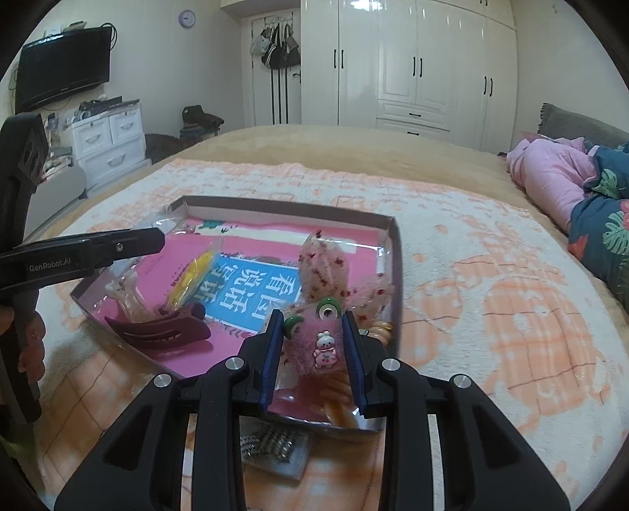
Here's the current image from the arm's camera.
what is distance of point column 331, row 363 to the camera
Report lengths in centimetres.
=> 11
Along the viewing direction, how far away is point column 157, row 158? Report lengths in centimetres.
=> 131
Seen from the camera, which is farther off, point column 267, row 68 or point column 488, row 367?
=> point column 267, row 68
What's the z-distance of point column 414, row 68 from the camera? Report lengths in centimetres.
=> 166
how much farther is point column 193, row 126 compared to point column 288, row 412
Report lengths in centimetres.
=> 174
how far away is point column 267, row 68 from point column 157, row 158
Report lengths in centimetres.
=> 214
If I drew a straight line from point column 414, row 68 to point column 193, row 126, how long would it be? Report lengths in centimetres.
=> 223
